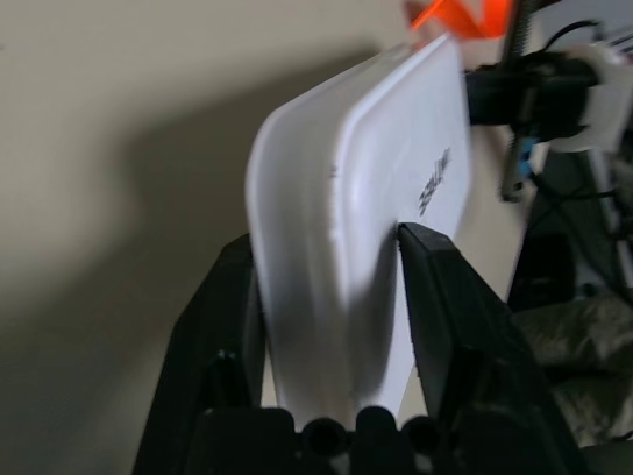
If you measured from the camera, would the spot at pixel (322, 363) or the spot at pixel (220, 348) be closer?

spot at pixel (220, 348)

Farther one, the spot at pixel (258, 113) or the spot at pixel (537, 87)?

spot at pixel (537, 87)

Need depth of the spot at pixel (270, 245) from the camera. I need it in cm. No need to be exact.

10

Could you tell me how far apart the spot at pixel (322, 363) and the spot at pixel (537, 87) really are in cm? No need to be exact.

24

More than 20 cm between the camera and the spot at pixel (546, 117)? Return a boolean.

true

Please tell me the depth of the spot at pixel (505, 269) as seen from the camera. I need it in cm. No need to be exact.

39

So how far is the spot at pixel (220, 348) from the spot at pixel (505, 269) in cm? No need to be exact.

36

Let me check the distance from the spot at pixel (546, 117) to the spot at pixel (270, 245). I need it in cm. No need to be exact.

24

